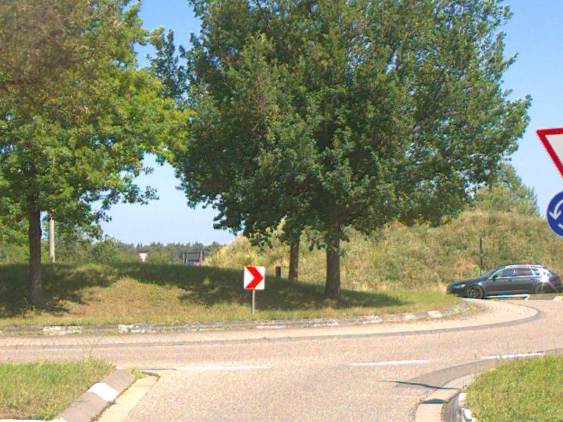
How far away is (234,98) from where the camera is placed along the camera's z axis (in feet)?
105

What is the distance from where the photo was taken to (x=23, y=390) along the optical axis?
13.2m

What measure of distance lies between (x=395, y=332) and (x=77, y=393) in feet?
43.4

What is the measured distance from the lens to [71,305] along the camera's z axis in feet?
91.7

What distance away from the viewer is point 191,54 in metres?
33.6

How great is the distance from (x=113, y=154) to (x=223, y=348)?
682 cm

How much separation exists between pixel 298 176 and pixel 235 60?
13.4 ft

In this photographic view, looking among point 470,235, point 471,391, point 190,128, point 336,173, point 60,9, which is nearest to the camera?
point 60,9

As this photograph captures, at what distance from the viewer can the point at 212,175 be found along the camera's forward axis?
96.8ft

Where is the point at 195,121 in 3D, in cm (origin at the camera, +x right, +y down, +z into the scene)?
(-225, -223, 3122)

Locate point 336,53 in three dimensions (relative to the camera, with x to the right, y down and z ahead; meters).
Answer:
(1.32, -3.65, 29.28)

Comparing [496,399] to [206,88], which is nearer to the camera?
[496,399]

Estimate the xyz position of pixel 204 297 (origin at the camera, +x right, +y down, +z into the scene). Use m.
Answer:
(-1.95, 2.07, 29.84)

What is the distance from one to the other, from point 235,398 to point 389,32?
1675cm

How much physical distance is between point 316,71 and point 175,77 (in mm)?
3864

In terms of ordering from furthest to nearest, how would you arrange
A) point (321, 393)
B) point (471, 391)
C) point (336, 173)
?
point (336, 173), point (321, 393), point (471, 391)

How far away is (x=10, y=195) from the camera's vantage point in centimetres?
2487

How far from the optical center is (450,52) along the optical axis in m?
30.1

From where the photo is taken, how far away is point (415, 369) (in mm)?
18069

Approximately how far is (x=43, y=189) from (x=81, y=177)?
3.63 feet

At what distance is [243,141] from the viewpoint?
97.5ft

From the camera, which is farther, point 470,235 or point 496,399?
point 470,235

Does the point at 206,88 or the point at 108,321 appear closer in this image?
the point at 108,321
